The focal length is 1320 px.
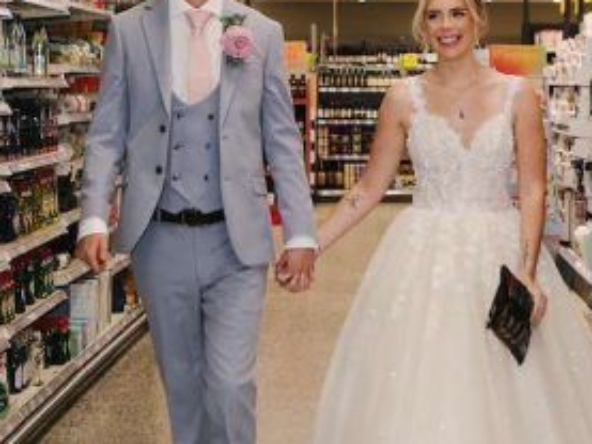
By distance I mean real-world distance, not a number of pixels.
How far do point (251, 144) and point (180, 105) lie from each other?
210mm

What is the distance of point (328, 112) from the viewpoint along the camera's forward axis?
18105 mm

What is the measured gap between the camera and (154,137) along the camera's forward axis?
3553 millimetres

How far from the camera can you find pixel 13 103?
6089 millimetres

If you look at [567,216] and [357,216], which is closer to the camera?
[357,216]

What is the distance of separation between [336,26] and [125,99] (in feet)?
63.4

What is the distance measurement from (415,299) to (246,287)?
47cm

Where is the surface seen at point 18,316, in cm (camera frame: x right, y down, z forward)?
(-114, 39, 561)

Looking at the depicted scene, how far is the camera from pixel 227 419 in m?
3.49

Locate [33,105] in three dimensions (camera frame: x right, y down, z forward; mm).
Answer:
(-1194, -532, 6220)

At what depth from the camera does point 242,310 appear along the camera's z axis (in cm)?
354

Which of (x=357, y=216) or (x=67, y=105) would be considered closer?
(x=357, y=216)

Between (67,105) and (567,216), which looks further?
(567,216)

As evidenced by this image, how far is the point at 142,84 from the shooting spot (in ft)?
11.8

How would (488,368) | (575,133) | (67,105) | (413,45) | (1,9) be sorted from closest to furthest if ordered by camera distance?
1. (488,368)
2. (1,9)
3. (67,105)
4. (575,133)
5. (413,45)

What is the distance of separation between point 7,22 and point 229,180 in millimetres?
2723

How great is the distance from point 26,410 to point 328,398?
6.70 ft

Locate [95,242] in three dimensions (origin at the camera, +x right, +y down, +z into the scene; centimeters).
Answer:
(-51, 5, 349)

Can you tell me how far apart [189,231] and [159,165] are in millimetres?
190

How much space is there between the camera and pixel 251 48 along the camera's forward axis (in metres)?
3.53

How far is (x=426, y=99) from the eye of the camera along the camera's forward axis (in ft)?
12.7

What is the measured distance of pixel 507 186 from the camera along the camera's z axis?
12.6 feet

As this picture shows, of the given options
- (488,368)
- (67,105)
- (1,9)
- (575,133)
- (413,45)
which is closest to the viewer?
(488,368)
